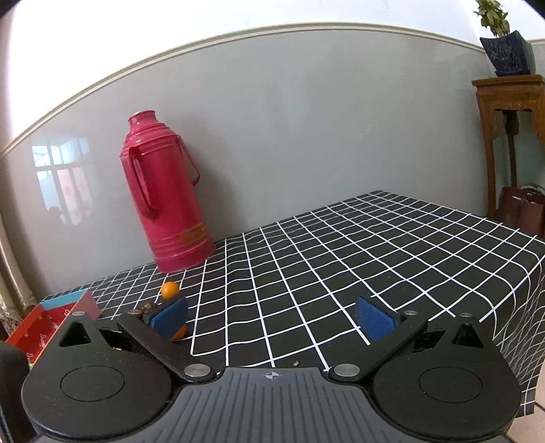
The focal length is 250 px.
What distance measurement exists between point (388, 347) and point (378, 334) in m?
0.037

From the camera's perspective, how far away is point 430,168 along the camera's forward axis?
29.06 inches

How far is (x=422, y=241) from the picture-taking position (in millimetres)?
362

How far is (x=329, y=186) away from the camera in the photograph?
69.3 centimetres

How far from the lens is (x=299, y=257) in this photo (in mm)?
445

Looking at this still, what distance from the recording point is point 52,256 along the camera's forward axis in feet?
1.954

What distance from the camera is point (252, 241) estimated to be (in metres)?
0.591

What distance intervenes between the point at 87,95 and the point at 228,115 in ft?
1.457

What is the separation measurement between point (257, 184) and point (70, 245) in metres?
0.607

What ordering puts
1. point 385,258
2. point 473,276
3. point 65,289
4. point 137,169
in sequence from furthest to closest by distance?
1. point 65,289
2. point 137,169
3. point 385,258
4. point 473,276

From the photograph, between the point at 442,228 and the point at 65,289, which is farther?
the point at 65,289

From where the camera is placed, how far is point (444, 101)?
68.6 cm

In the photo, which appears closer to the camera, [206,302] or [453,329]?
[453,329]

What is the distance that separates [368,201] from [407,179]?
0.738 feet

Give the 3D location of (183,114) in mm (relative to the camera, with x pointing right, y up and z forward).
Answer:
(-230, 315, 580)

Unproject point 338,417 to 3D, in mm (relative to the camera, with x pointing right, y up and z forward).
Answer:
(14, -37, 41)

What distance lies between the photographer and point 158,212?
0.490 meters

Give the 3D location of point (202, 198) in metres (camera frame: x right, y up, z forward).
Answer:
(-0.181, 0.098, 0.645)

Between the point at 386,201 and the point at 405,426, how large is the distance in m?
0.632

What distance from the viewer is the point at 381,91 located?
0.645 m

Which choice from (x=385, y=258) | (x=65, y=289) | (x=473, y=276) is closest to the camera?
(x=473, y=276)

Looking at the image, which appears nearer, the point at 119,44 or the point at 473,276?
the point at 473,276
